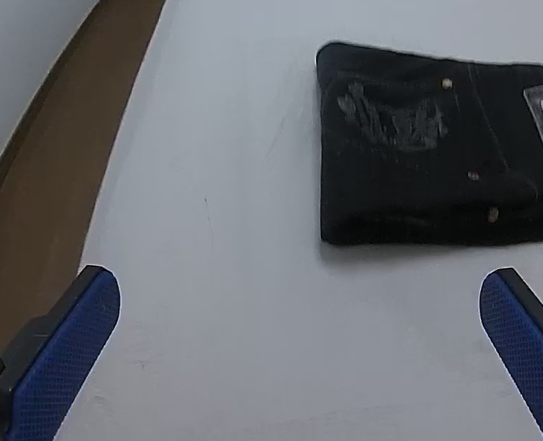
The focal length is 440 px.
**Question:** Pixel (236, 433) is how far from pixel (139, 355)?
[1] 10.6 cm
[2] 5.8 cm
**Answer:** [1]

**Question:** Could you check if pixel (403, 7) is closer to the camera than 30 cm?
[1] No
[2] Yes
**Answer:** [1]

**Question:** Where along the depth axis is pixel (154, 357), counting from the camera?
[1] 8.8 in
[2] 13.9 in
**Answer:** [2]

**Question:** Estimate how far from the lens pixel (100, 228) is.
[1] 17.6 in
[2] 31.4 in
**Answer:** [1]

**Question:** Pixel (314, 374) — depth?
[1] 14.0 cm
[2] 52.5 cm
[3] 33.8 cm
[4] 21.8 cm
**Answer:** [3]

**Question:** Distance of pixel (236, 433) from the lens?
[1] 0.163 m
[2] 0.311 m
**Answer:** [2]

